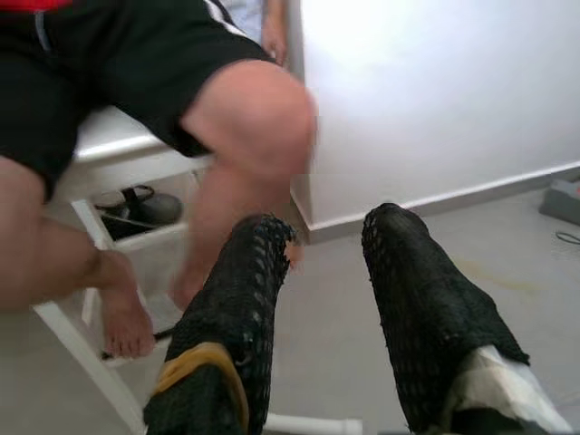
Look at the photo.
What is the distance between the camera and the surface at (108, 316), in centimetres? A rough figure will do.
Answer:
About 67 centimetres
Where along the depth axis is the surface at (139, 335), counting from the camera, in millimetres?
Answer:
About 683 millimetres
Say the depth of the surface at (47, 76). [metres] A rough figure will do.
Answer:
About 0.45 metres
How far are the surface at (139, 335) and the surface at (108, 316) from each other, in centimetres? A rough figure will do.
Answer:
About 7 centimetres
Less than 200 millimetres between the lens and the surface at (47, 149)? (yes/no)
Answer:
No
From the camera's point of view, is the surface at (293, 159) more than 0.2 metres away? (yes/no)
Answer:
Yes
